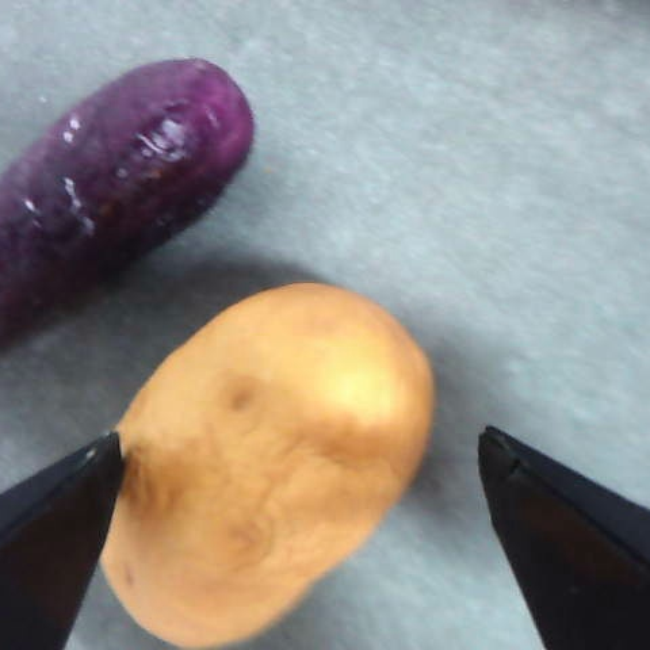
required vertical fingertip shift to the dark purple eggplant, wrist frame (inches; count up as positive) = 1.6
alignment offset from the tool axis to the orange-brown potato (inches; positive means right and up) = [-0.2, 0.1]
the dark purple eggplant depth along approach from the gripper tips (inches) = 2.1
the dark purple eggplant horizontal offset from tool tip (inches; count right as positive) = -2.7
